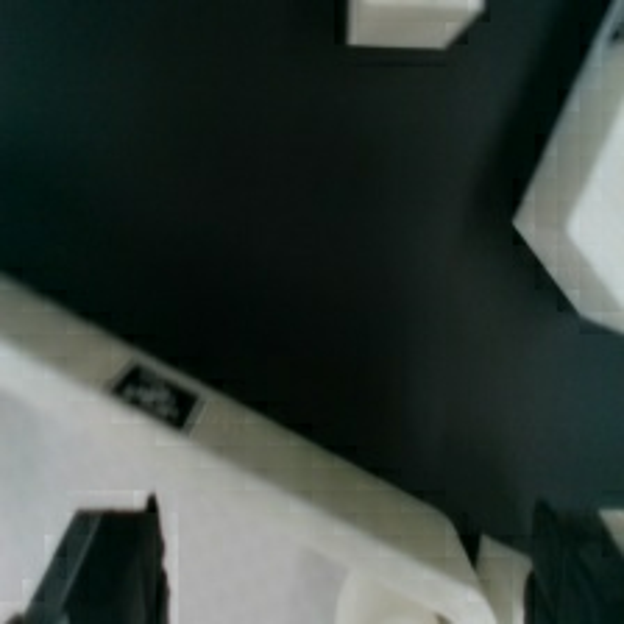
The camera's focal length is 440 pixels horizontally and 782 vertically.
Estimate depth: the small tag located at (154,399). Use cm. Return JSON.
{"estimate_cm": 12}

Depth of the point at (84,129) from the viewer? Use cm. Return JSON.
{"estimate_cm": 14}

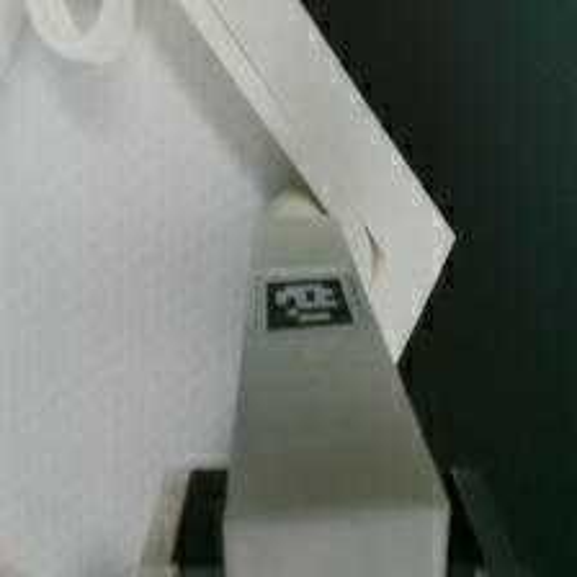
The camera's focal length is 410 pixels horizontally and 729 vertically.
Estimate depth: the point at (70,37). Use cm. Return JSON.
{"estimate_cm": 16}

Depth of the leg located at (323,387) from the viewer? Use cm. Return JSON.
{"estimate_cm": 8}

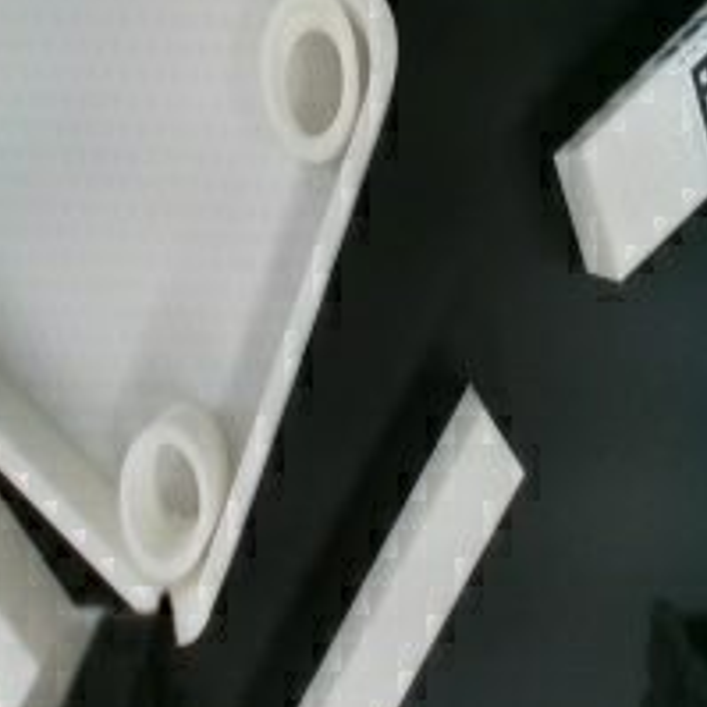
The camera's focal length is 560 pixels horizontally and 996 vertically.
Estimate depth: the rail located at (417,602). Use cm. Return JSON.
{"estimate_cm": 21}

Depth of the point at (698,399) from the viewer? Use cm. Return JSON.
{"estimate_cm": 23}

